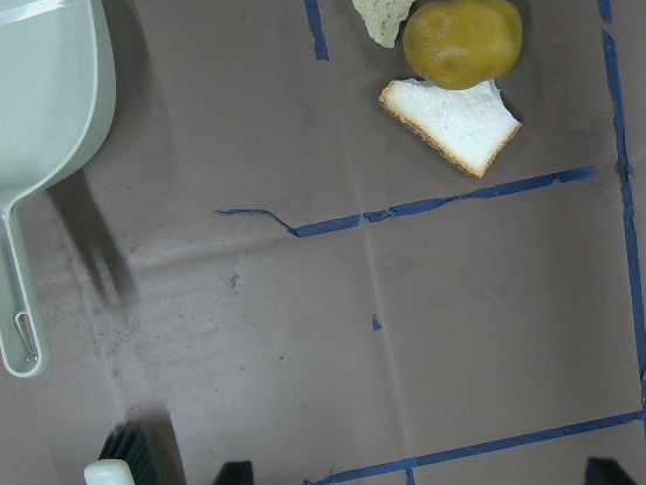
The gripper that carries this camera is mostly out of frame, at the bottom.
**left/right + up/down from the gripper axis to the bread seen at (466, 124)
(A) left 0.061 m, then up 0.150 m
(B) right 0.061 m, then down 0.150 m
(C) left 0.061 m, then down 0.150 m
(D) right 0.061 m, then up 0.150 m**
(D)

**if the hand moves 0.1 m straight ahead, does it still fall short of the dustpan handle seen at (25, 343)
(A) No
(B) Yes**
(B)

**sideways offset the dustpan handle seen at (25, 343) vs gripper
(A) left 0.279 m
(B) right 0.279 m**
(A)

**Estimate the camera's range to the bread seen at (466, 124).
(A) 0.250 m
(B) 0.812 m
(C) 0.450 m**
(C)

